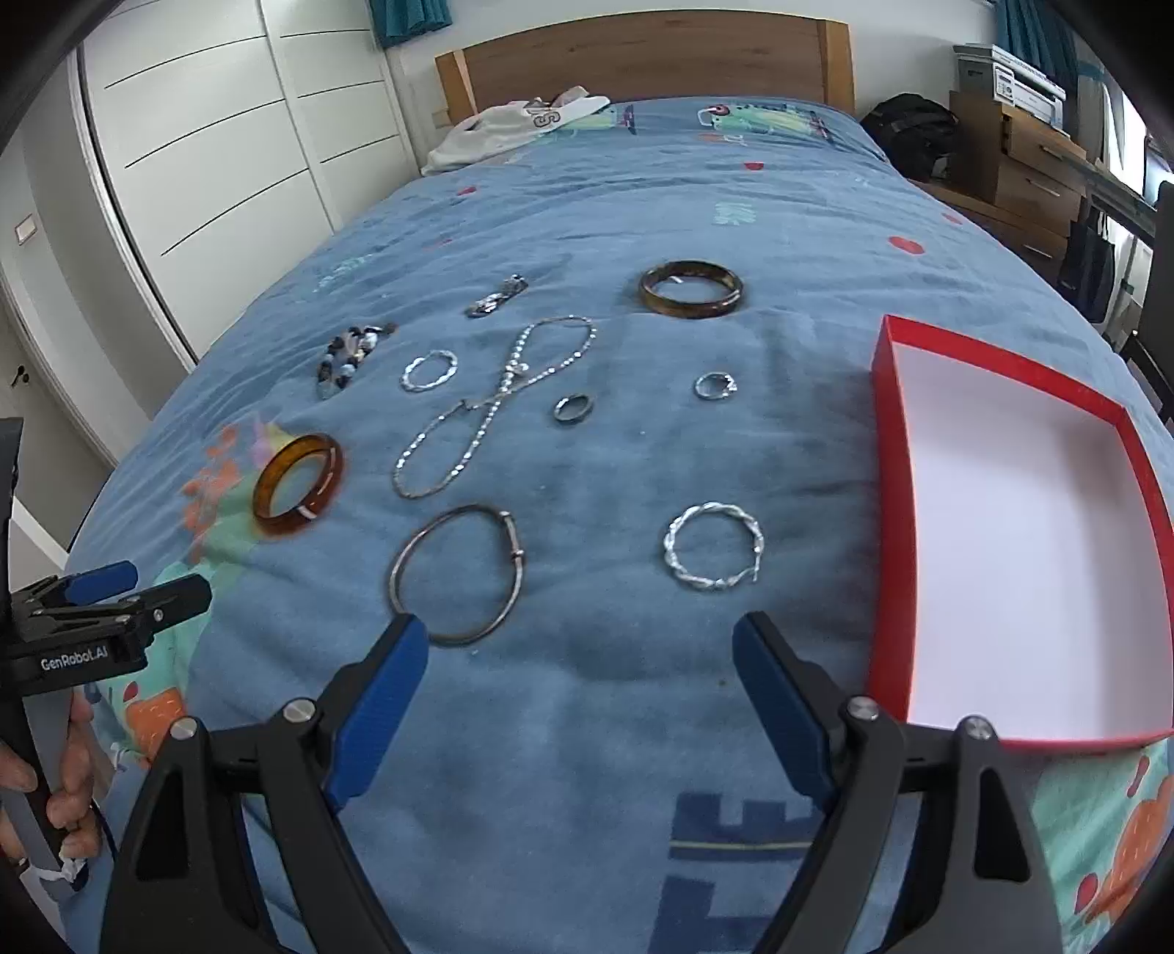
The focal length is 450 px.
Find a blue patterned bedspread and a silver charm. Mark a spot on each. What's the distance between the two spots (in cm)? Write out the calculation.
Blue patterned bedspread: pixel (580, 787), depth: about 12.7 cm
Silver charm: pixel (682, 574), depth: about 16.5 cm
Offset across the image: about 7.7 cm
Depth offset = 16.5 - 12.7 = 3.8 cm
Total distance = sqrt(offset across the image^2 + depth offset^2) = sqrt(7.7^2 + 3.8^2) = 8.6 cm
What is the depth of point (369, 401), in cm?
28.3
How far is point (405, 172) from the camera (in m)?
1.473
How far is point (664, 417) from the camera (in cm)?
21.5
